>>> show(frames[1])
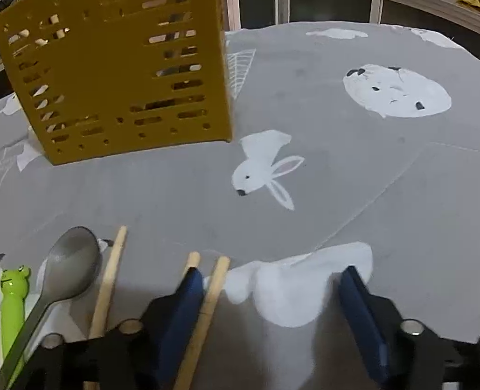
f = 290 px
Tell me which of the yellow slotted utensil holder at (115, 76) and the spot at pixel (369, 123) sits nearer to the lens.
yellow slotted utensil holder at (115, 76)
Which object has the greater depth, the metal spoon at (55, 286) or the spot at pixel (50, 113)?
spot at pixel (50, 113)
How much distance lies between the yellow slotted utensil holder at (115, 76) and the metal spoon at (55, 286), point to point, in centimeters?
12.2
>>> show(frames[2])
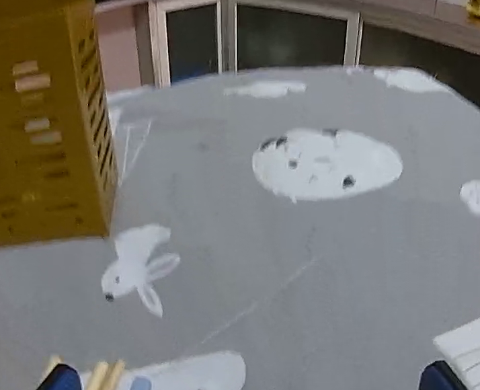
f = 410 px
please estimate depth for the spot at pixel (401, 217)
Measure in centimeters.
24.1
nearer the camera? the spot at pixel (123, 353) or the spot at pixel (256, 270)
spot at pixel (123, 353)
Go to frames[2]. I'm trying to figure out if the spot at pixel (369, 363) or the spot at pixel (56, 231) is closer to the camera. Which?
spot at pixel (369, 363)
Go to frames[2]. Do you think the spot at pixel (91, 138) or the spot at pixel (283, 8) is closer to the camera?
spot at pixel (91, 138)
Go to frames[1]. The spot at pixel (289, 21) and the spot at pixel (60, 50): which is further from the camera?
spot at pixel (289, 21)
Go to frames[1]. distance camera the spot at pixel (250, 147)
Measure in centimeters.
18.0
